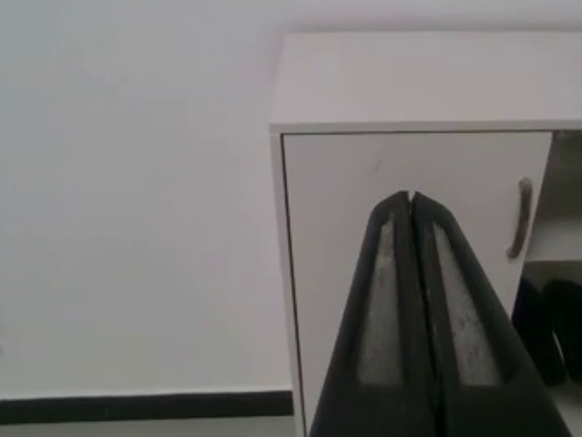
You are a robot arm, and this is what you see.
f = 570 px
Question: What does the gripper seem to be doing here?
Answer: Perhaps approaching the cabinet; it isn't clear.

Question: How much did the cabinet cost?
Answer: Can't tell from the photo.

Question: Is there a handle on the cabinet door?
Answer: Yes, there is.

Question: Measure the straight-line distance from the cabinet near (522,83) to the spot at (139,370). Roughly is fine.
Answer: I get 92 cm.

